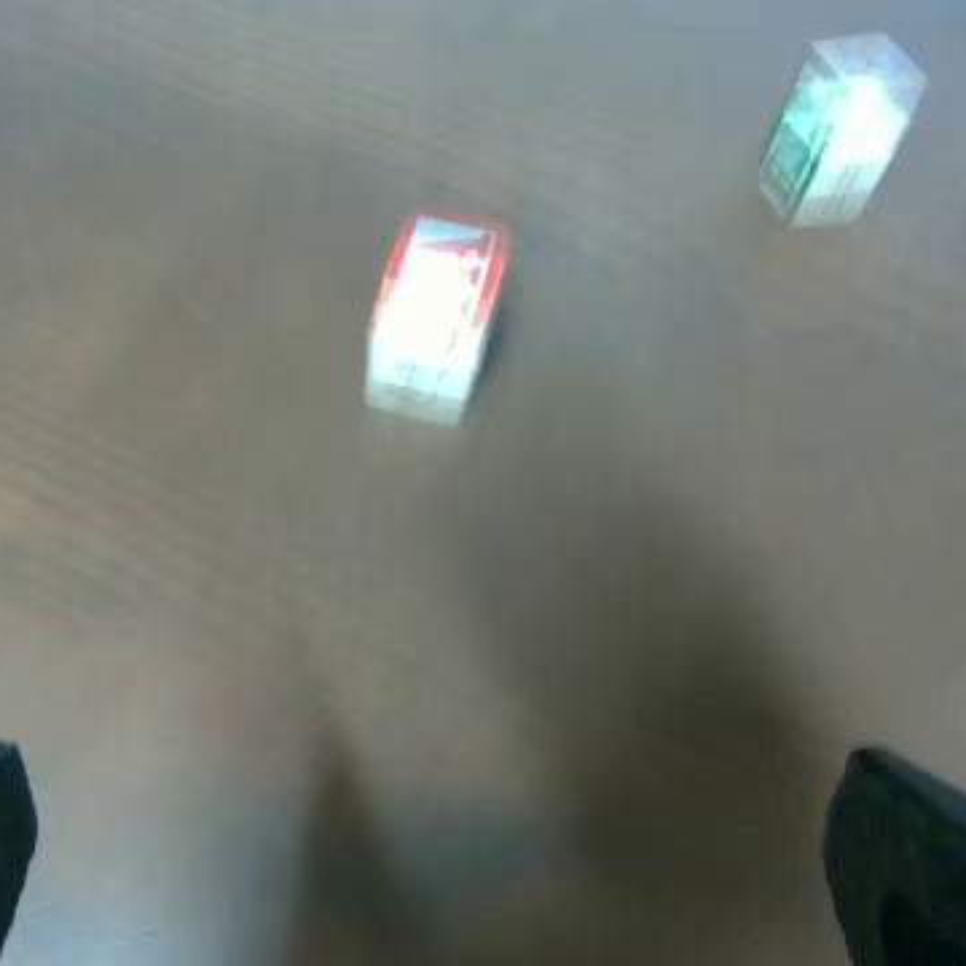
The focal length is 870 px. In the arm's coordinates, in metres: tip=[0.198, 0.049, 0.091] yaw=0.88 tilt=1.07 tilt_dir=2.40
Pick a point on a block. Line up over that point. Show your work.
Block: at (430, 331)
Spot straight below the gripper: (371, 931)
Error right in the image ≈ 0.009 m
Error up in the image ≈ 0.141 m
Image right, in the arm's axes = (cos(yaw), sin(yaw)) = (cos(0.88), sin(0.88)) = (0.637, 0.771)
Image up, in the arm's axes = (-sin(yaw), cos(yaw)) = (-0.771, 0.637)
Move = error right × image right + error up × image up = 0.009 × (0.637, 0.771) + 0.141 × (-0.771, 0.637) = (-0.103, 0.097) m
Goal = tip + move = (0.198, 0.049) + (-0.103, 0.097) = (0.095, 0.146) m
Distance to move = √((-0.103)² + 0.097²) = 0.141 m
Already lined up (within 0.02 m)? 0.141 ≥ 0.02, so no
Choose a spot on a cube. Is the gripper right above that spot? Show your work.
Cube: at (860, 79)
Spot straight below the gripper: (371, 931)
Error right in the image ≈ 0.157 m
Error up in the image ≈ 0.261 m
Image right, in the arm's axes = (cos(yaw), sin(yaw)) = (cos(0.88), sin(0.88)) = (0.637, 0.771)
Image up, in the arm's axes = (-sin(yaw), cos(yaw)) = (-0.771, 0.637)
Move = error right × image right + error up × image up = 0.157 × (0.637, 0.771) + 0.261 × (-0.771, 0.637) = (-0.101, 0.287) m
Goal = tip + move = (0.198, 0.049) + (-0.101, 0.287) = (0.097, 0.336) m
Distance to move = √((-0.101)² + 0.287²) = 0.304 m
Lined up (within 0.02 m)? 0.304 ≥ 0.02, so no
